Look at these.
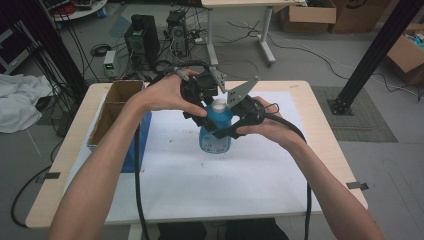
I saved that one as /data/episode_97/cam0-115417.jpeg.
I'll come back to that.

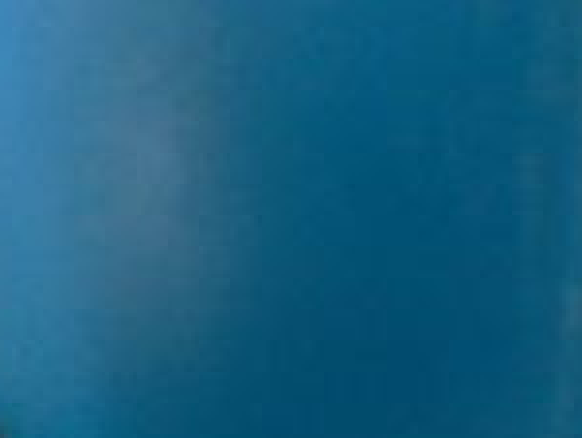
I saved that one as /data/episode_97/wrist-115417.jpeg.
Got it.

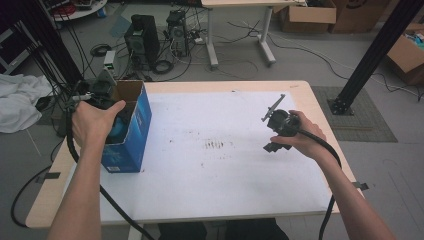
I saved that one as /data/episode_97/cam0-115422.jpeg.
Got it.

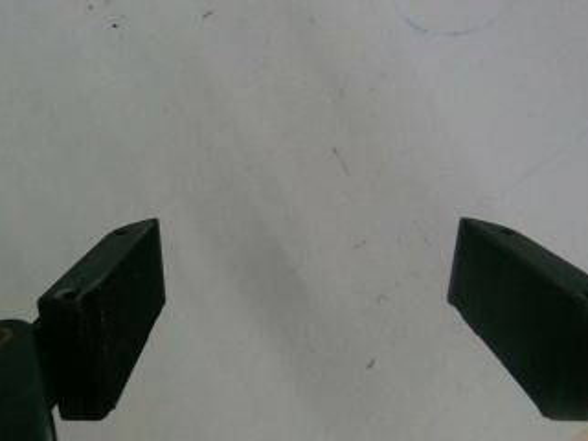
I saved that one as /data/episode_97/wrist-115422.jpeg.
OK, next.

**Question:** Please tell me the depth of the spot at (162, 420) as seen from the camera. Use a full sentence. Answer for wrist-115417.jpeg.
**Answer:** The estimated depth of the spot at (162, 420) from the camera is 5.3 centimetres.

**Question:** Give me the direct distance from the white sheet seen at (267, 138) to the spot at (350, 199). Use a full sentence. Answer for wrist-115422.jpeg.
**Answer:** The real-world distance between the white sheet seen at (267, 138) and the spot at (350, 199) is approximately 4.7 centimetres.

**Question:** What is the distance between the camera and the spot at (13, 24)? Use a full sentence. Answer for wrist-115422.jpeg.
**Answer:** The spot at (13, 24) lies at roughly 16.4 centimetres from the camera.

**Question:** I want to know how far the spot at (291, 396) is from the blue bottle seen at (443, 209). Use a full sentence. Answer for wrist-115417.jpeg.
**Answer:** Taking depth into account, the spot at (291, 396) and the blue bottle seen at (443, 209) are 1.5 centimetres apart.

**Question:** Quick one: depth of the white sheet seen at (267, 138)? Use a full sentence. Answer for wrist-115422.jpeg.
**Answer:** Relative to the camera, the white sheet seen at (267, 138) sits at a depth of 18.2 centimetres.

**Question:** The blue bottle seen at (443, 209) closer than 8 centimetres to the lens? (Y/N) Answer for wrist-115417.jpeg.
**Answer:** Y.

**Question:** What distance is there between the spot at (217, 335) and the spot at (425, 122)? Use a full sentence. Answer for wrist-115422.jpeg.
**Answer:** Between the spot at (217, 335) and the spot at (425, 122), the distance is 13.9 centimetres.

